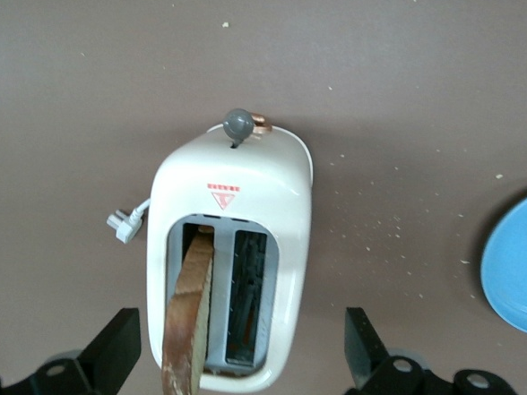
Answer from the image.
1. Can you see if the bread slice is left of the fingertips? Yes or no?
Yes.
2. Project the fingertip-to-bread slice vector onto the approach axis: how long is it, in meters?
The remaining forward travel before the fingers are even with the bread slice is 0.058 metres.
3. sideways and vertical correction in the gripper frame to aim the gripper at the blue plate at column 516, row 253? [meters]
The sideways and vertical offset from the gripper's axis to the blue plate at column 516, row 253 is 0.306 metres to the right and 0.041 metres down.
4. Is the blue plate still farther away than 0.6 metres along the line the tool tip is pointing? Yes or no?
No.
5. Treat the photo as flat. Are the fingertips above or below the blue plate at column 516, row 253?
In the photo, the fingertips are below the blue plate at column 516, row 253.
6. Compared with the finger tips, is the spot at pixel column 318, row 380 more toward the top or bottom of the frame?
The spot at pixel column 318, row 380 is nearer the bottom of the frame than the finger tips.
